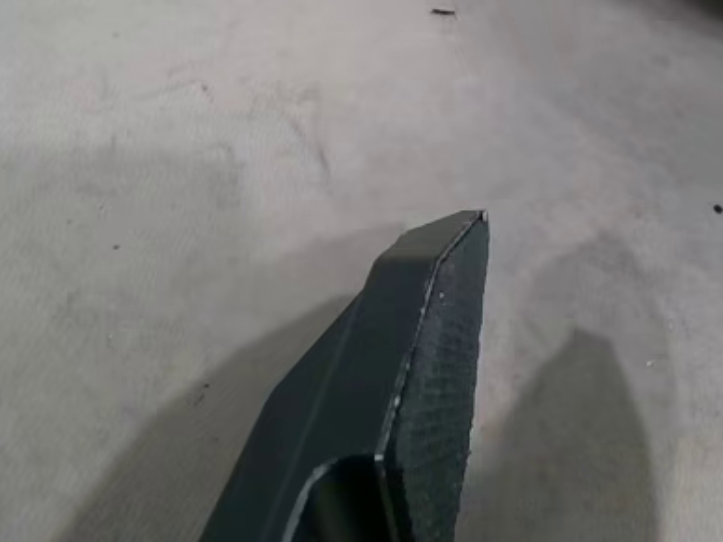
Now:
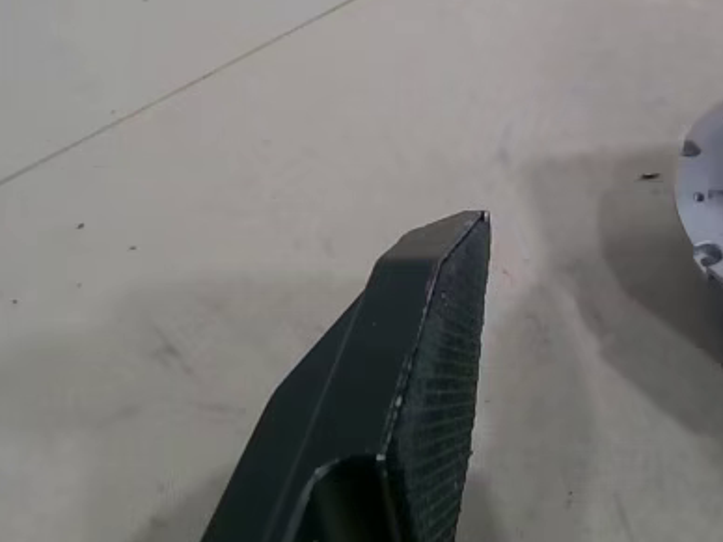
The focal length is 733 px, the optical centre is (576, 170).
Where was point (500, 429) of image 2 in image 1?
[329, 263]
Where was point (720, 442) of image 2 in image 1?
[588, 303]
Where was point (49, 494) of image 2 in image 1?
out of view
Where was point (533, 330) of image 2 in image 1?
[385, 164]
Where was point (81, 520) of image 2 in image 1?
out of view
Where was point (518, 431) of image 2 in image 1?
[352, 268]
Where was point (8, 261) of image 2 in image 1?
out of view
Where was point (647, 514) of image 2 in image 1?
[497, 371]
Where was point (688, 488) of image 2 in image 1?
[547, 348]
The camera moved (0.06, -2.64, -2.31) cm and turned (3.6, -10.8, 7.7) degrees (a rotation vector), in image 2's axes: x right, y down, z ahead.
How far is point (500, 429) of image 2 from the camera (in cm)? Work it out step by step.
Match in image 1: (329, 263)
Lens distortion: small
Corrected for the turn = (329, 263) rotated by (-3.6, 10.8, -7.7) degrees = (490, 328)
Shift in y = 328 - 429 = -101 px
Pixels from centre = 328 - 170 = 158 px
Depth = (focal length × move down - pixels from centre × move ahead) / shift = (733 × (-2.64) - 158 × (-2.31)) / (-101) = (-1935.12 - (-364.98)) / (-101) = -1570.14 / (-101) = 15.5 cm
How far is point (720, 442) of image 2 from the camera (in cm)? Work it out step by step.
Match in image 1: (588, 303)
Lens distortion: small
Corrected for the turn = (588, 303) rotated by (-3.6, 10.8, -7.7) degrees = (751, 342)
Shift in y = 342 - 442 = -100 px
Pixels from centre = 342 - 170 = 172 px
Depth = (focal length × move down - pixels from centre × move ahead) / shift = (733 × (-2.64) - 172 × (-2.31)) / (-100) = (-1935.12 - (-397.32)) / (-100) = -1537.8 / (-100) = 15.4 cm
